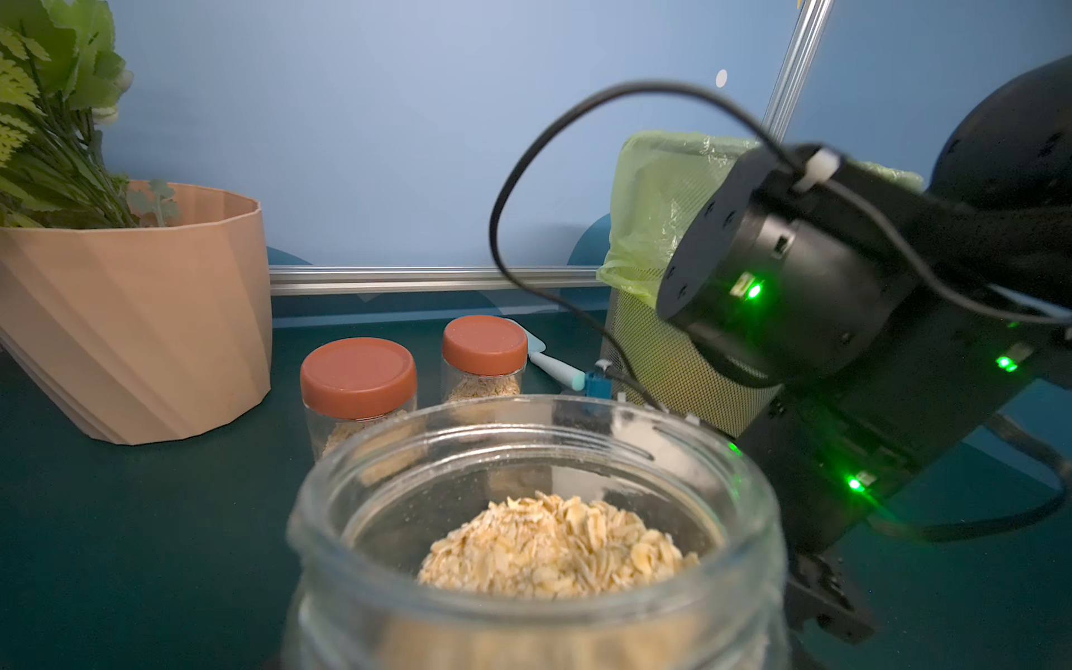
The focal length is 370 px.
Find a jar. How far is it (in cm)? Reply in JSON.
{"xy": [486, 343], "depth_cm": 31.3}
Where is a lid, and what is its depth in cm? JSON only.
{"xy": [359, 375], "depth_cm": 25.3}
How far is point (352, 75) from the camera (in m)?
0.435
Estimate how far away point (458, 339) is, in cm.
30.8
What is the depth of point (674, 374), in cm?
38.8
